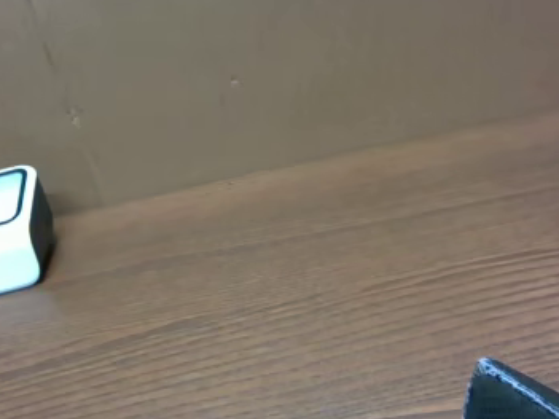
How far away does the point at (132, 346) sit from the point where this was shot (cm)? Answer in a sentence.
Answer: The point at (132, 346) has a depth from the camera of 39.0 cm.
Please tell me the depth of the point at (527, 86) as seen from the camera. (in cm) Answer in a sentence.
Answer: The depth of the point at (527, 86) is 63.3 cm.
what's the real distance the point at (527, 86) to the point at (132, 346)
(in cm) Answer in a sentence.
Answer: The point at (527, 86) and the point at (132, 346) sit about 52.9 cm from each other.
